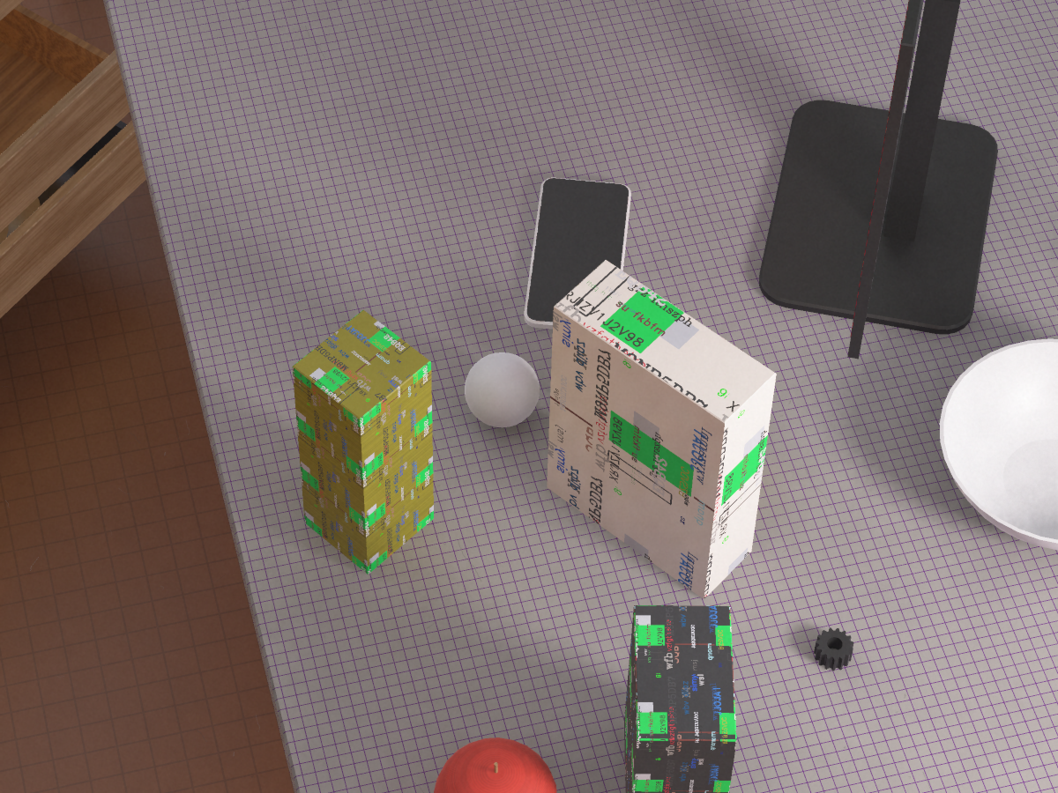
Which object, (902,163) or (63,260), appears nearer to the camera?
(902,163)

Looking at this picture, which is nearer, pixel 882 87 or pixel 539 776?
pixel 539 776

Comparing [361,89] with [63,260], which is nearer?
[361,89]

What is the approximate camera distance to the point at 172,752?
107.66 inches

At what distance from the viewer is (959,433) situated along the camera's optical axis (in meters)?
2.180

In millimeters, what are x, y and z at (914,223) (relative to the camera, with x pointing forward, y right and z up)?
(2300, 305, 137)

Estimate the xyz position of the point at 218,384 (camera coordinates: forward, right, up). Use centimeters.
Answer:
(223.4, -23.9, 0.9)

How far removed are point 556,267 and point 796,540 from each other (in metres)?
0.308

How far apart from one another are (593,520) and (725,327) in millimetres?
213

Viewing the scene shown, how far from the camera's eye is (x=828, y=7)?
2485 millimetres

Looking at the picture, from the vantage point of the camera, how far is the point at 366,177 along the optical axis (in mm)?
2362

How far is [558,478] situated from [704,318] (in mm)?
207

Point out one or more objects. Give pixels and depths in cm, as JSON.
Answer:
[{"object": "gear", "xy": [830, 655], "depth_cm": 208.0}, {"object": "box", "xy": [680, 700], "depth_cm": 189.3}]

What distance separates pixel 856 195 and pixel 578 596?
443 mm

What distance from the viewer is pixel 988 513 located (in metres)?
2.103

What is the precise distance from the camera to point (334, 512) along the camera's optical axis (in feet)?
6.907

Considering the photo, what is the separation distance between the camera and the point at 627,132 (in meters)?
2.395

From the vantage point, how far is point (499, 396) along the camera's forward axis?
2172 millimetres
